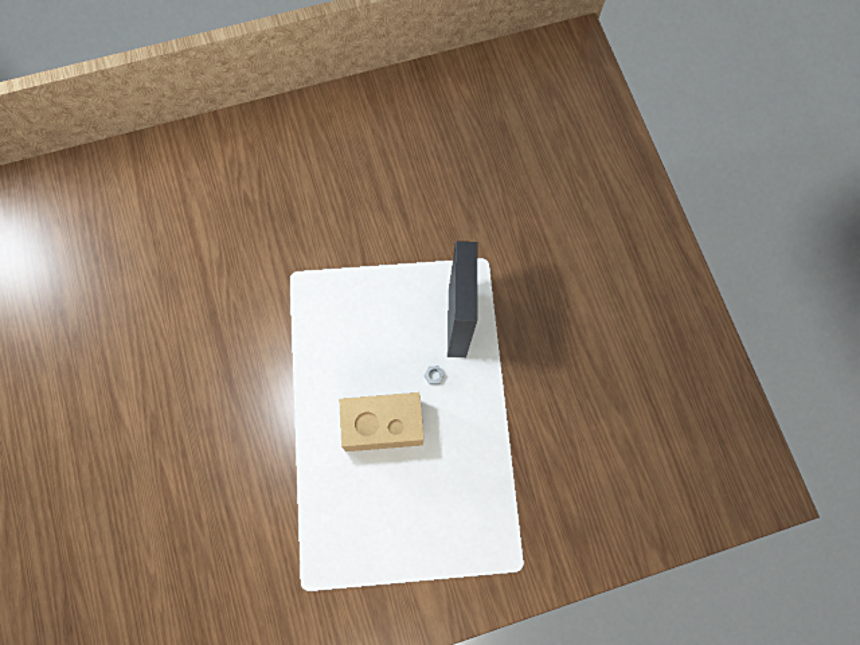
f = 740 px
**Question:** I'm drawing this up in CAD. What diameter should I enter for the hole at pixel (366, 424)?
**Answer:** 0.03 m

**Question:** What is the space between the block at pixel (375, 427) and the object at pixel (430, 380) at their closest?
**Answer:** 0.03 m

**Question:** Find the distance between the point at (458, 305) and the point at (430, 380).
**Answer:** 0.20 m

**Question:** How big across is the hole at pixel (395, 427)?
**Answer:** 0.02 m

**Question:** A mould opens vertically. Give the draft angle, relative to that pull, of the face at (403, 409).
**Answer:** 90°

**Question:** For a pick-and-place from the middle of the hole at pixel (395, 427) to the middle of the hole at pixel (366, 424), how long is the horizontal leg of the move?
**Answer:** 0.04 m

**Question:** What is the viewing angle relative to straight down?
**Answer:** 16°

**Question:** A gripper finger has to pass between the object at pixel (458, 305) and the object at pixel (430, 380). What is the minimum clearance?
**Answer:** 0.02 m

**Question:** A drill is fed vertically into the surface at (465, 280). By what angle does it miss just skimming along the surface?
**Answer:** 90°

